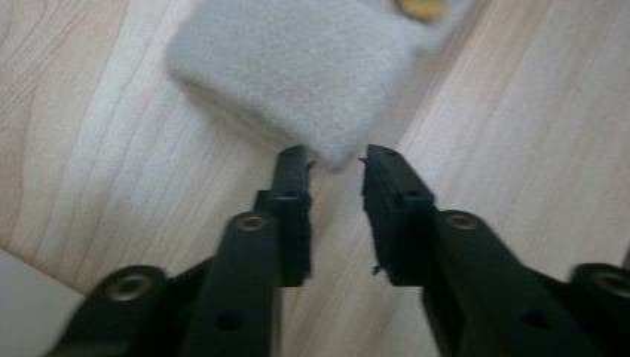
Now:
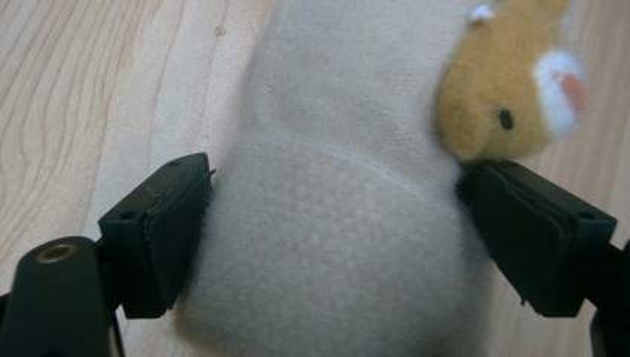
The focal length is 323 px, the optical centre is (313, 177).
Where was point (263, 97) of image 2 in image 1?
out of view
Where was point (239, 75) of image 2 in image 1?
out of view
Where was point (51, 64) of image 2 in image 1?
out of view
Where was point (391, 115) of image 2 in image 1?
out of view
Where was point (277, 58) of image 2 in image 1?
out of view
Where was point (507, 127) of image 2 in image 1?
out of view
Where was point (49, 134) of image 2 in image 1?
out of view
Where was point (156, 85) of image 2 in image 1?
out of view
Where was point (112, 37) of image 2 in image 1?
out of view
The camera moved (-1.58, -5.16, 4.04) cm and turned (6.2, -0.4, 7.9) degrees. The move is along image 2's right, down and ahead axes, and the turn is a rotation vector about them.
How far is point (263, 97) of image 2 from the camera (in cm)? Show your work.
In image 1: out of view, so can't triangulate
Depth by eye ≈ 9.9 cm
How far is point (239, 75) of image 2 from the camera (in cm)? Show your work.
In image 1: out of view, so can't triangulate
Depth by eye ≈ 11.5 cm
